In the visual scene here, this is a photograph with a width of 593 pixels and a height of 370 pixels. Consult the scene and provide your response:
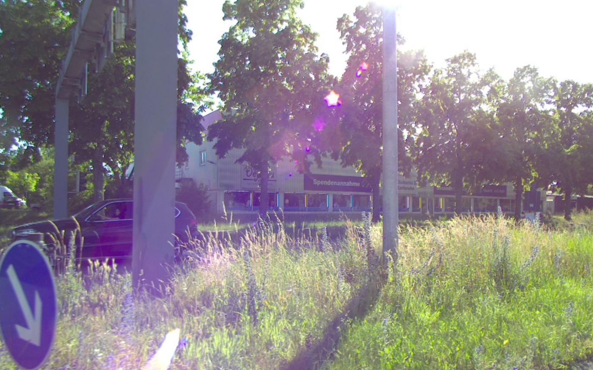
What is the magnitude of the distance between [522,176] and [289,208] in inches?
975

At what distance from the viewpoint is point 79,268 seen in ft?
30.8

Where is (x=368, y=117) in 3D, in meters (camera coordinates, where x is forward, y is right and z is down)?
(30.13, 5.08, -4.64)

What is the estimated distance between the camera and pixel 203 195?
3072 cm

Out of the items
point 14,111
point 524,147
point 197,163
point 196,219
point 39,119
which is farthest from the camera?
point 524,147

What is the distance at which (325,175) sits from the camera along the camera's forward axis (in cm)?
4039

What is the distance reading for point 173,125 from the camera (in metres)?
5.29

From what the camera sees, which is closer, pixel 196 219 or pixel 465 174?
pixel 196 219

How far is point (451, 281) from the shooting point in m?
5.55

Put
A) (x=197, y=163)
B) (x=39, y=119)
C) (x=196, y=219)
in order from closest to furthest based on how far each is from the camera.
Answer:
1. (x=196, y=219)
2. (x=39, y=119)
3. (x=197, y=163)

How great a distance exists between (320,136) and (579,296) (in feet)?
68.5

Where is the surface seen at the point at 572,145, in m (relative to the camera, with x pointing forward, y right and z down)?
(40.71, 25.66, -3.54)

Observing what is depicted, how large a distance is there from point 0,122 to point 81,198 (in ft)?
27.8

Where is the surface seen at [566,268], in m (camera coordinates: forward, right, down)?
(7.34, 4.58, 1.37)

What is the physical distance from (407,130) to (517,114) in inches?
660

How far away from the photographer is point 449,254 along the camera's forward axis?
710 centimetres

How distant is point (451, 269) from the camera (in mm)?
6178

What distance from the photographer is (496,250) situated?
6.23m

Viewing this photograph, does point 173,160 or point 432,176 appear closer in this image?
point 173,160

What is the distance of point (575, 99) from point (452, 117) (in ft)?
69.8

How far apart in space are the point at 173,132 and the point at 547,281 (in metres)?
5.41

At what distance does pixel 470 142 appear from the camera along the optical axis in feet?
116
